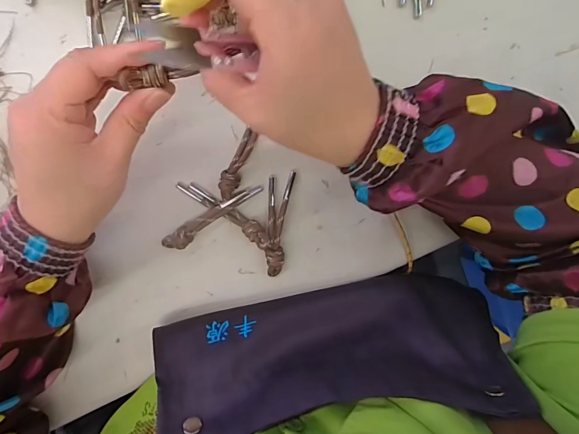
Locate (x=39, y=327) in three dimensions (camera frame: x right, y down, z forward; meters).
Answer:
(-0.149, 0.066, 0.214)

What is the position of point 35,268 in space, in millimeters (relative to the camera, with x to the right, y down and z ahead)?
(-149, 30, 210)

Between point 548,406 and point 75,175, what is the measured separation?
29.7 cm

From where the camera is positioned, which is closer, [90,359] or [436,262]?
[90,359]

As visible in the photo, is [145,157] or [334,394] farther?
[145,157]

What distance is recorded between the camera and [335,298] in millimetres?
310

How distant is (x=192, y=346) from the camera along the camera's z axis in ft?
0.895

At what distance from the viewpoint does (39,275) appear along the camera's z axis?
0.213 meters

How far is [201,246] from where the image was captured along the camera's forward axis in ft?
0.995

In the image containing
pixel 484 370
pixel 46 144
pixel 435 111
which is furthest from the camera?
pixel 484 370

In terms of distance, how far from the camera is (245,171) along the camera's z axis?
304mm

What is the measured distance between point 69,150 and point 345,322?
222mm

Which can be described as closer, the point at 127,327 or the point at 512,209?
the point at 512,209

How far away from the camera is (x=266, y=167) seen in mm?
304

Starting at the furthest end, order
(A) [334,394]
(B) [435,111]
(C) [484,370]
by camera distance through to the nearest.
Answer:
(C) [484,370]
(A) [334,394]
(B) [435,111]

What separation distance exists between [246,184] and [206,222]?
1.78 inches

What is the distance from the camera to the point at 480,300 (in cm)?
32.3

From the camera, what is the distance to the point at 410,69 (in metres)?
0.308

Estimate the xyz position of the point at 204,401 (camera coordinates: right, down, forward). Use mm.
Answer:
(-59, 127, 251)

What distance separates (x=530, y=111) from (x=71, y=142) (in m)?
0.253

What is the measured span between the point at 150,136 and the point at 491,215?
25.6 cm

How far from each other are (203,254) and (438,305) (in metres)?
0.194

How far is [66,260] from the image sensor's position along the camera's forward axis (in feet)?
0.717
